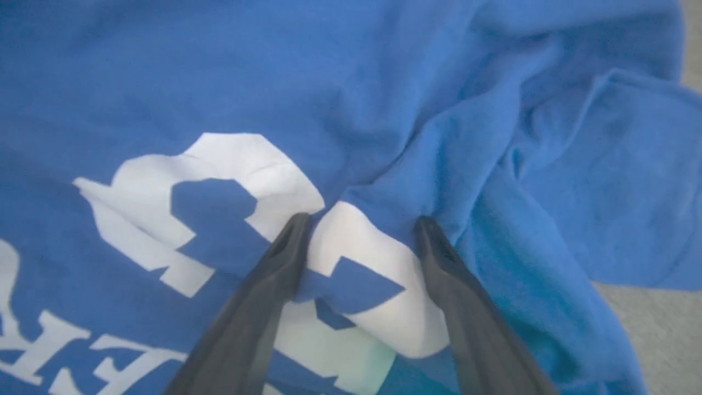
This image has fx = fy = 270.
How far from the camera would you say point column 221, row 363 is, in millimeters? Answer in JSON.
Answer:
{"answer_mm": 57}
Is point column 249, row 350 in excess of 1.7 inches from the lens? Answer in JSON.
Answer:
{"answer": true}
